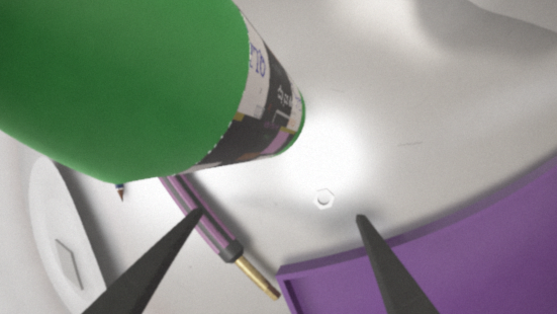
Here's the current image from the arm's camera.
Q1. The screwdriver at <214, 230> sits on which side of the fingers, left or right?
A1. left

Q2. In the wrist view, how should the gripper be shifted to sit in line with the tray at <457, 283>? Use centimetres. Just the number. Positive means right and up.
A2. 11.1, -4.5

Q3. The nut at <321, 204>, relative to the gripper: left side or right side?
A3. right

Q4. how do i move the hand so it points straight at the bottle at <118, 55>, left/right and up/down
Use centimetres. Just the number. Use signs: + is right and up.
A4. -0.9, 7.1

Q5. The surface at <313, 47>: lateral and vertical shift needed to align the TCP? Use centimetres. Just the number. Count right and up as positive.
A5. 1.9, 8.6

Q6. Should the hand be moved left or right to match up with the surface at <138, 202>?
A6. left

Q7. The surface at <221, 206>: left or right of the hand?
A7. left

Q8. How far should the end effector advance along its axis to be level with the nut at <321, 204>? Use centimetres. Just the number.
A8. 0.6

